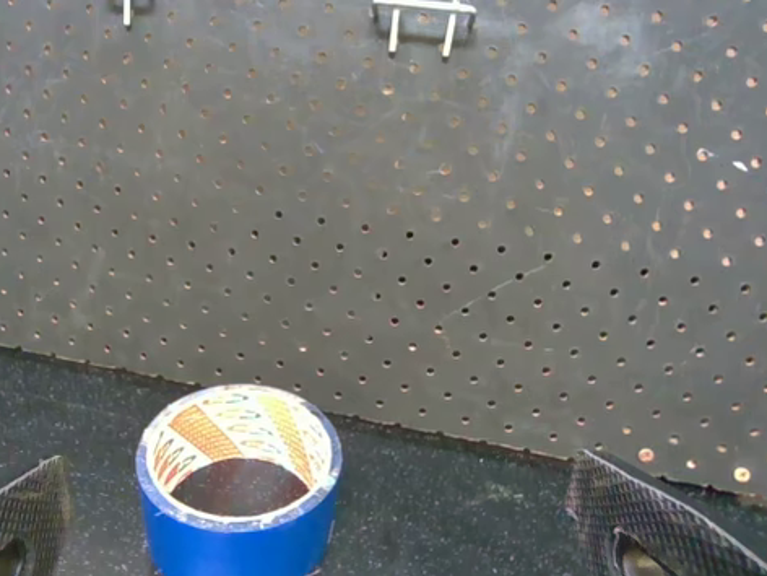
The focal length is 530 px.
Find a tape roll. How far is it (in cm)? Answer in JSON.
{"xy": [234, 423], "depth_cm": 27.9}
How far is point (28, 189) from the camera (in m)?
0.343
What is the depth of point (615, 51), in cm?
27.6
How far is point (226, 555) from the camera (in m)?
0.211
